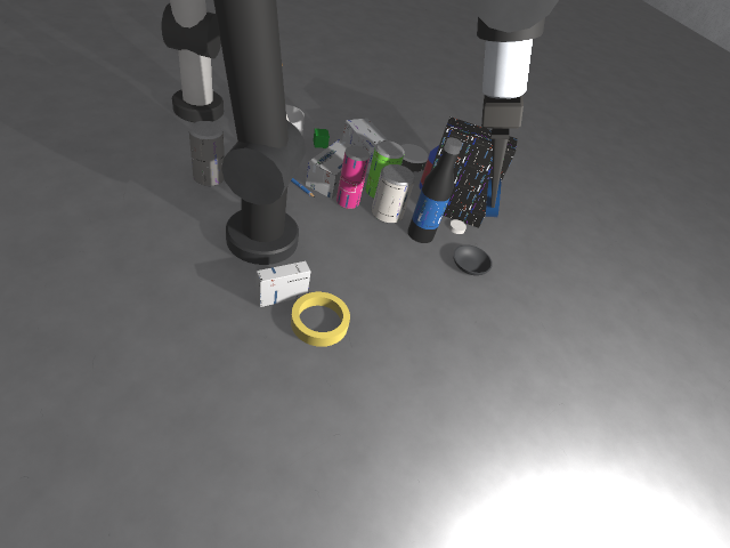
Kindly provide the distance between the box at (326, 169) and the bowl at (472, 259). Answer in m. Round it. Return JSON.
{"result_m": 0.37}
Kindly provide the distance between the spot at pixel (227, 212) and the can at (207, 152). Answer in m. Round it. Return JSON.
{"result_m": 0.13}
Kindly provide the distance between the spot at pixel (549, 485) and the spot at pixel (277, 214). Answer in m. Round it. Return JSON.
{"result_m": 0.62}
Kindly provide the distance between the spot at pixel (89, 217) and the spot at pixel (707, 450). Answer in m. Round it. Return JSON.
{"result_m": 1.17}
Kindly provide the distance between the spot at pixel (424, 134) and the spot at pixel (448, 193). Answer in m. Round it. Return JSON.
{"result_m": 0.49}
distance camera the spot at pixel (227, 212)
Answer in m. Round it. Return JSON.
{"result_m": 0.95}
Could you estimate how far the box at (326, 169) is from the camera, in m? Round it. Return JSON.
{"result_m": 1.01}
